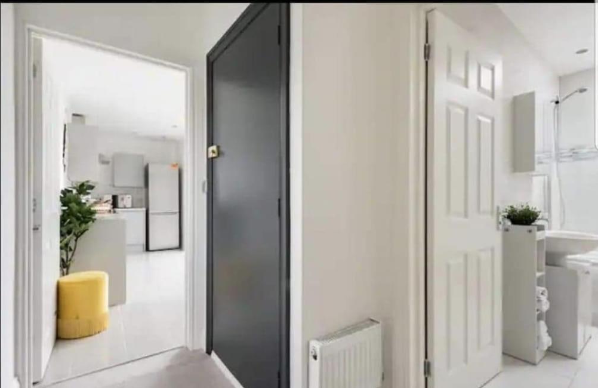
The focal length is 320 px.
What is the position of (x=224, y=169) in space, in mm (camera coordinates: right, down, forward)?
(-484, -161, 2088)

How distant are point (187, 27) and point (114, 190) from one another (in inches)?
219

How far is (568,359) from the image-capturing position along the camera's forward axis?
2273mm

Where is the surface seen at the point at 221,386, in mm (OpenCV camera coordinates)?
(-464, 1156, 1923)

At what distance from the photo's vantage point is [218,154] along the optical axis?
2.17m

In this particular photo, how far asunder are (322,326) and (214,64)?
1.85m

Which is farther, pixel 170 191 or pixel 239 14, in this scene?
pixel 170 191

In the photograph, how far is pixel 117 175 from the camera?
6525mm

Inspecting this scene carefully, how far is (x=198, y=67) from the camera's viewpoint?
7.72ft

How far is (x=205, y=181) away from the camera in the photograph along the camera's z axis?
93.1 inches

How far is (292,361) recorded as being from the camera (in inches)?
57.4

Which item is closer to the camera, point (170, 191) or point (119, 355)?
point (119, 355)

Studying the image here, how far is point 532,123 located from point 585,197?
4.44ft

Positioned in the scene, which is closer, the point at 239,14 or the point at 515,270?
the point at 239,14

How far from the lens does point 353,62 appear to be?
61.3 inches

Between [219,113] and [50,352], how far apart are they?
2033mm

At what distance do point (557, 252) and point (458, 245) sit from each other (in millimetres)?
1272

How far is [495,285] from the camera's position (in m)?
2.03

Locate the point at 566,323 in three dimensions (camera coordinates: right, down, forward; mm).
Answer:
(1934, 933, 2314)

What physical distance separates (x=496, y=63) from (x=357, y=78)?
1157 mm

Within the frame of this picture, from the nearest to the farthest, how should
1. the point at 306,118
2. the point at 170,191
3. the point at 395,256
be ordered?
the point at 306,118
the point at 395,256
the point at 170,191

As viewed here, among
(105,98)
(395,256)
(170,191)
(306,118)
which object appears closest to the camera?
(306,118)

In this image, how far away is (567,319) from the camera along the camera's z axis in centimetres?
232
